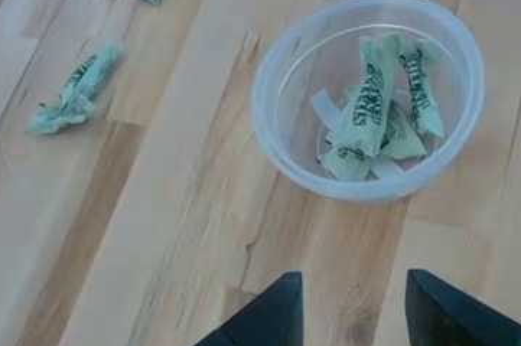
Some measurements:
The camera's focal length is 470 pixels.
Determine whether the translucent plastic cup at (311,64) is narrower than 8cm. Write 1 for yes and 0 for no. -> 0
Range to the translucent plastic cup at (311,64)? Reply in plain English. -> 24.8cm from the camera.
